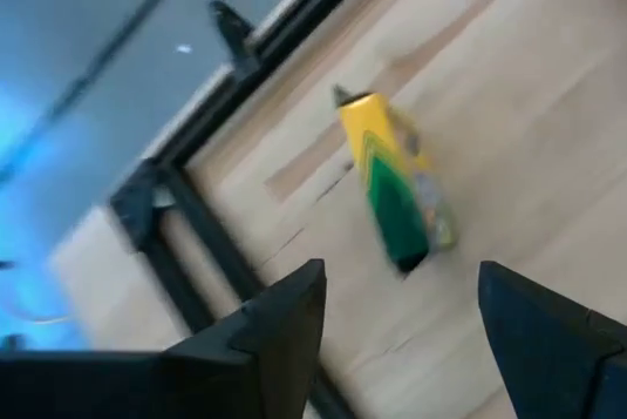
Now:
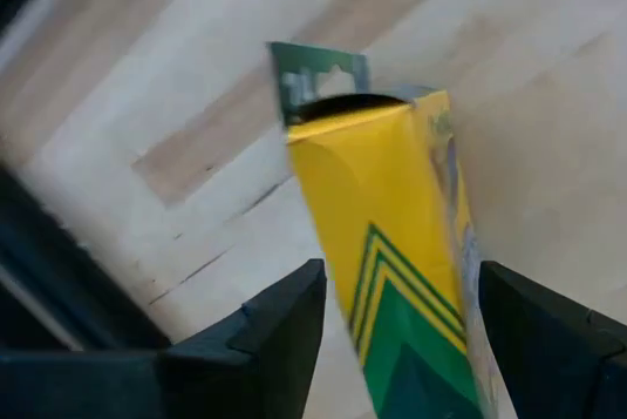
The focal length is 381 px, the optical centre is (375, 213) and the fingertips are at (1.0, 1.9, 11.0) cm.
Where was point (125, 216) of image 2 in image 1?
[257, 211]
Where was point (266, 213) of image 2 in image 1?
[335, 194]
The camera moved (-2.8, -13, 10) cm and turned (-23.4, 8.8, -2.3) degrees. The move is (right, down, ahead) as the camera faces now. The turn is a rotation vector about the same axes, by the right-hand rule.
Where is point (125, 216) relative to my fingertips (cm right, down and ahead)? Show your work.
In image 1: (257, 211)
Lens distortion: small
Corrected for the turn = (257, 211) rotated by (23.4, -8.8, 2.3) degrees = (176, 32)
Parallax in y = 32 - 216 = -184 px
Pixels from centre = 32 - 213 = -181 px
Depth = (focal length * move down - pixels from centre * move ahead) / parallax = (381 * (-13) - (-181) * 10) / (-184) = (-4953 - (-1810)) / (-184) = -3143 / (-184) = 17.1 cm
Right of the camera = (x - centre x) * depth / focal length = (125 - 375) * 17.1 / 381 = -11.2 cm
Down from the camera = (y - centre y) * depth / focal length = (216 - 213) * 17.1 / 381 = 0.1 cm
Offset = (right, down, depth) - fingertips = (-11.2, 0.1, 17.1) - (1.0, 1.9, 11.0) = (-12.2, -1.8, 6.1) cm
Is that point where the fingertips would close? no
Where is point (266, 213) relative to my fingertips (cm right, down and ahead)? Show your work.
In image 1: (335, 194)
Lens distortion: small
Corrected for the turn = (335, 194) rotated by (23.4, -8.8, 2.3) degrees = (270, 18)
Parallax in y = 18 - 213 = -195 px
Pixels from centre = 18 - 213 = -195 px
Depth = (focal length * move down - pixels from centre * move ahead) / parallax = (381 * (-13) - (-195) * 10) / (-195) = (-4953 - (-1950)) / (-195) = -3003 / (-195) = 15.4 cm
Right of the camera = (x - centre x) * depth / focal length = (266 - 375) * 15.4 / 381 = -4.4 cm
Down from the camera = (y - centre y) * depth / focal length = (213 - 213) * 15.4 / 381 = 0.0 cm
Offset = (right, down, depth) - fingertips = (-4.4, 0.0, 15.4) - (1.0, 1.9, 11.0) = (-5.4, -1.9, 4.4) cm
Is that point where the fingertips would close? no
